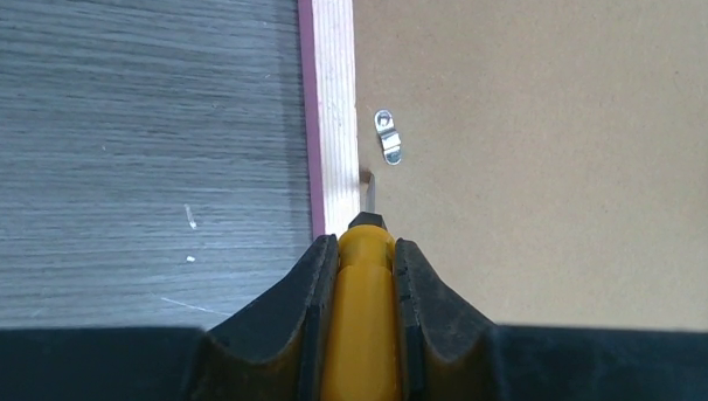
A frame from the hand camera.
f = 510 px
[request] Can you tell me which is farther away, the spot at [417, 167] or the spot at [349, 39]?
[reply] The spot at [417, 167].
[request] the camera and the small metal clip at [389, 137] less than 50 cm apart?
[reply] Yes.
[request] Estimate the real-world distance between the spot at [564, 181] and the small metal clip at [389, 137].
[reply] 10.1 cm.
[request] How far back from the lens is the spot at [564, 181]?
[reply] 25.2 cm.
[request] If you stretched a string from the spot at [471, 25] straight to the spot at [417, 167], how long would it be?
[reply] 6.5 cm.
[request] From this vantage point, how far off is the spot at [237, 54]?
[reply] 19.1 cm.
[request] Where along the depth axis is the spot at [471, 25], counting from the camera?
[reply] 21.2 cm.
